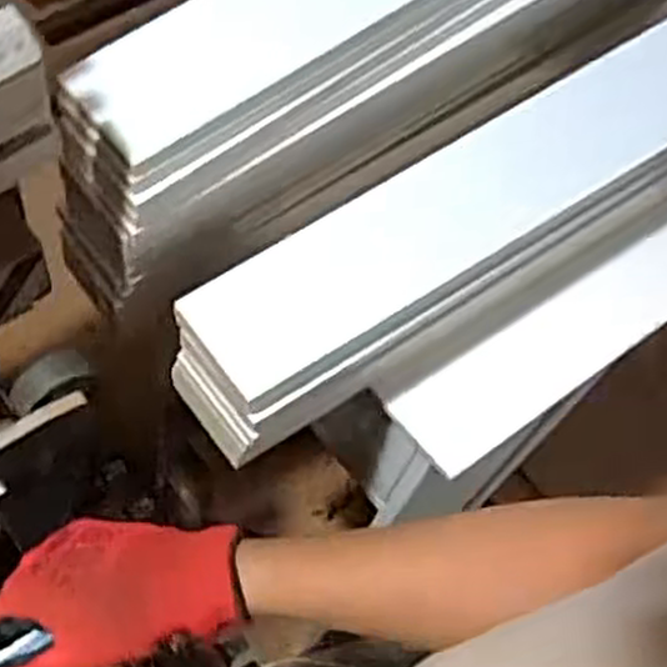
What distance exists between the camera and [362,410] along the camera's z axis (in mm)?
769

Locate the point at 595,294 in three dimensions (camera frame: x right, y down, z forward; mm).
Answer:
(189, -25, 781)

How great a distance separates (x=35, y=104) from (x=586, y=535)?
1.121 ft

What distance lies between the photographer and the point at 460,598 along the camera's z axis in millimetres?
498

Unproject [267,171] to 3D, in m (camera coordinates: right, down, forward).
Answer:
(-0.045, -0.101, 0.632)

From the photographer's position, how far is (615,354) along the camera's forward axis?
76.0cm

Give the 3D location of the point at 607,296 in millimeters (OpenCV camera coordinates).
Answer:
(198, -23, 781)

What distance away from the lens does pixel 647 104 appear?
73.3 centimetres

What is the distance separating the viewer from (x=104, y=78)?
1.856ft

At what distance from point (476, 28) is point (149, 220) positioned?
26.1 cm

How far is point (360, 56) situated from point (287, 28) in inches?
2.23

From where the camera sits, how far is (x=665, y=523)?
489 mm

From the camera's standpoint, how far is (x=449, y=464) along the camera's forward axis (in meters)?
0.694

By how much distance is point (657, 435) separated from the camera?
162.3 centimetres

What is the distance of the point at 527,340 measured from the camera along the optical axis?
0.753 meters
